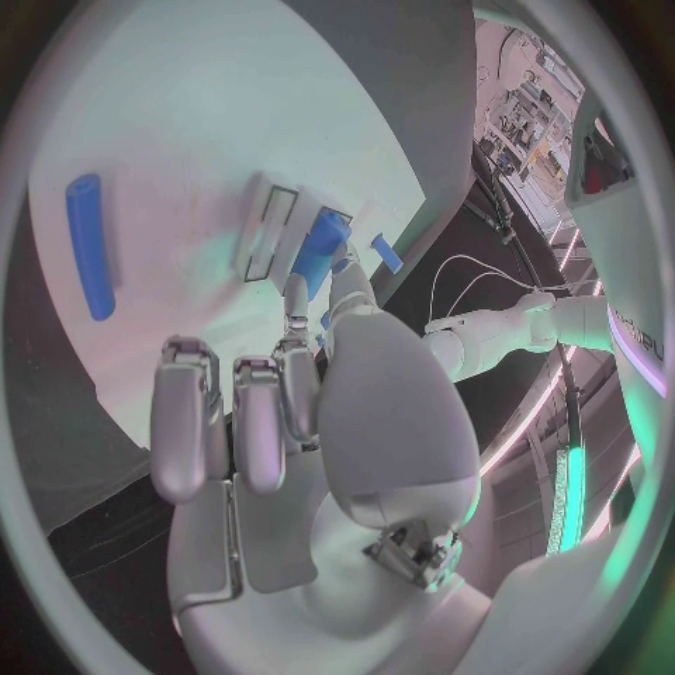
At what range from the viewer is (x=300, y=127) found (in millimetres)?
76

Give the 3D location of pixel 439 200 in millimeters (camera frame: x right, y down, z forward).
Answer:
(225, -226, 315)

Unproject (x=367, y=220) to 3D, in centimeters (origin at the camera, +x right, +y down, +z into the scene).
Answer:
(4.0, -10.2, 18.9)

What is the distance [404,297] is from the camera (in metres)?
0.700

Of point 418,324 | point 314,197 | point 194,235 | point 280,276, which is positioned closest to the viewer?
point 194,235

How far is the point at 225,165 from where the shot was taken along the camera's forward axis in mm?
67

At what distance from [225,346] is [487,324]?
453mm

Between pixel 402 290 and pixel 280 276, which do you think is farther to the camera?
pixel 402 290

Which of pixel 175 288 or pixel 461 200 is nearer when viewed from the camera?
pixel 175 288

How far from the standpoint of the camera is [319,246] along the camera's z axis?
124 mm

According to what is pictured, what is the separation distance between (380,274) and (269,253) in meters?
0.312

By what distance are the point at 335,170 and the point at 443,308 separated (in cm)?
66.0

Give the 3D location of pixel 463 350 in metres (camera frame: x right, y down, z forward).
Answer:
(0.256, 0.022, 0.313)

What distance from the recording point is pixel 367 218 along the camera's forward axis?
0.187m

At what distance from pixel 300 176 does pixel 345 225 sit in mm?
43

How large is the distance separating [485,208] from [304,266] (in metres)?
0.764

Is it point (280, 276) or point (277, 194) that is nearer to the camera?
point (277, 194)

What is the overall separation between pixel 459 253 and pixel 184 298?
30.33 inches

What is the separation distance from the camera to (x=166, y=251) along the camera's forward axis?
0.071 metres

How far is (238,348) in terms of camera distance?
7.50 inches

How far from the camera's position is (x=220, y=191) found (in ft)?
0.242

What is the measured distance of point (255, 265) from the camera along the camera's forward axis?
114 mm

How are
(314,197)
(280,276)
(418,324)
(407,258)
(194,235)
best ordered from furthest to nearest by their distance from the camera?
1. (418,324)
2. (407,258)
3. (280,276)
4. (314,197)
5. (194,235)
